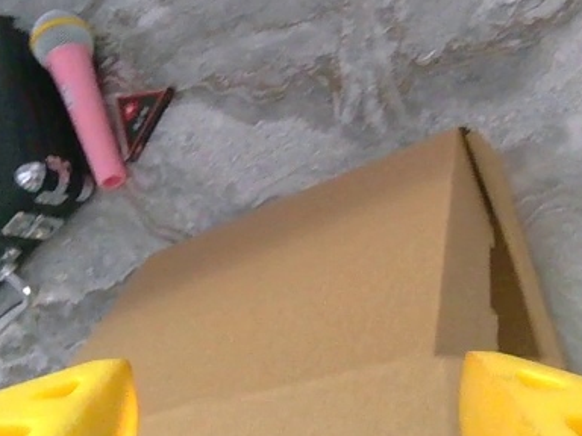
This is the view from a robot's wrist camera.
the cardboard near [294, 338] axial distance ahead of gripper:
3.7 in
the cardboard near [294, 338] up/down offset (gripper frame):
2.9 in down
